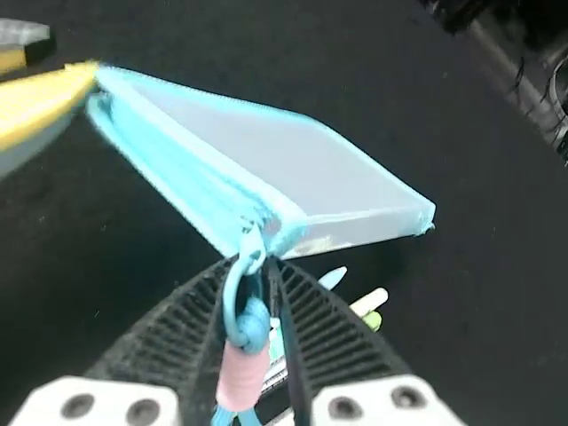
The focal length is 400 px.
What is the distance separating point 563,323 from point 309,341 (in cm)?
40.4

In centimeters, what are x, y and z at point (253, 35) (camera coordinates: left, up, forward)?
(2.3, 16.3, 37.6)

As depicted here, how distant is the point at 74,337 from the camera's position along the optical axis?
27.1 cm

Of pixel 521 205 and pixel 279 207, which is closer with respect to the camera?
pixel 279 207

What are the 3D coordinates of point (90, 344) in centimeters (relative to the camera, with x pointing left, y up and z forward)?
(12.7, -9.1, 27.3)

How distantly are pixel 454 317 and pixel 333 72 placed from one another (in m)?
0.25

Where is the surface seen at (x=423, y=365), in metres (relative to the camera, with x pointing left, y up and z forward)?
(-0.122, -0.130, 0.337)

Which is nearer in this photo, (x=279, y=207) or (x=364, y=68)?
(x=279, y=207)

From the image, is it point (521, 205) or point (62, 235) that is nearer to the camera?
point (62, 235)

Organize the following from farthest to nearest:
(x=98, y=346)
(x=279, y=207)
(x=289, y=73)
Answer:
(x=289, y=73) > (x=98, y=346) > (x=279, y=207)

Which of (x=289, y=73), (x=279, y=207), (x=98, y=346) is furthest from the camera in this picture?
(x=289, y=73)

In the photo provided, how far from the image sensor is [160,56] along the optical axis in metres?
0.35

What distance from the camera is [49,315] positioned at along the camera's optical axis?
27.0 cm

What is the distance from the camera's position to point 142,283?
0.29 m

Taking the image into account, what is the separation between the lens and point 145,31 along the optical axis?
34.8 centimetres

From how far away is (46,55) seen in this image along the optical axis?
0.658ft

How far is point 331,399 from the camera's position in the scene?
0.08 meters

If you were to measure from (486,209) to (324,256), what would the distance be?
0.590 ft

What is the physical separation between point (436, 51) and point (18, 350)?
1.509ft

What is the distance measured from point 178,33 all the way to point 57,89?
22.0 centimetres

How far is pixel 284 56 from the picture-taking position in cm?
37.9

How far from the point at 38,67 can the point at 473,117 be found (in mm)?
407

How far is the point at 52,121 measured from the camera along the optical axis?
0.524 feet
